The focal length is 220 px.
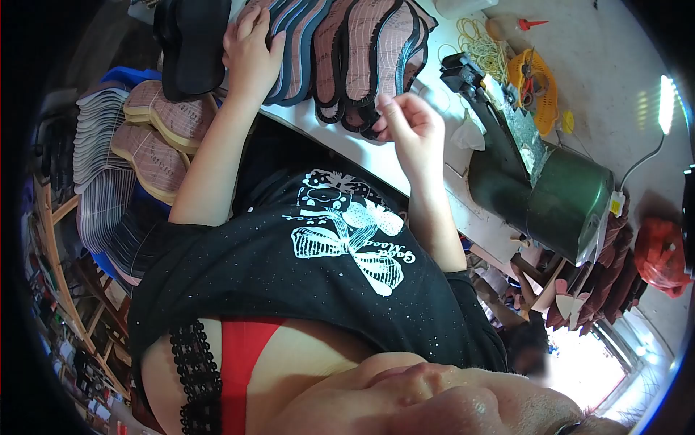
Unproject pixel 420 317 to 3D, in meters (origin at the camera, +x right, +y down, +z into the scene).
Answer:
(0.059, 0.093, 0.201)

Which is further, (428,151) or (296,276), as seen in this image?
(428,151)

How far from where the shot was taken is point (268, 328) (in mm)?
143

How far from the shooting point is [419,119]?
22.8 cm

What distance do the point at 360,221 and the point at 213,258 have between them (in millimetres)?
186

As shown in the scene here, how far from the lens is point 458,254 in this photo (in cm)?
34.6

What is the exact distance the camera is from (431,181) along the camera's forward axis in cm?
25.2

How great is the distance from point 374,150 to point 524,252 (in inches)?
48.48

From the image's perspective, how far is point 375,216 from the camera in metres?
0.293

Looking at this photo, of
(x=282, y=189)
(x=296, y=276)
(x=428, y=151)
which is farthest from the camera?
(x=282, y=189)

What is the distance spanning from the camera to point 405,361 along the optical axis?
96 millimetres

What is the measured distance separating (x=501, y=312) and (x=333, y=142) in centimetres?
159.7

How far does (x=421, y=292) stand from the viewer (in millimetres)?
218

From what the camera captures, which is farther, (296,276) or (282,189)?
(282,189)

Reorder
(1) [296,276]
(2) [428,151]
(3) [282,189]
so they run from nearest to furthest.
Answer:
(1) [296,276]
(2) [428,151]
(3) [282,189]

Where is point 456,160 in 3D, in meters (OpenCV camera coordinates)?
(0.212, -0.140, 0.446)

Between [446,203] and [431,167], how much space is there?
69mm

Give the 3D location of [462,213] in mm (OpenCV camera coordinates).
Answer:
(257, -27, 521)

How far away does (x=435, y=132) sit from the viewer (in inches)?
8.85

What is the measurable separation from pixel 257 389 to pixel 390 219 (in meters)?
0.245

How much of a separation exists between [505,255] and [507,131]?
1.934 ft

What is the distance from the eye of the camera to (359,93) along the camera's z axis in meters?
0.247
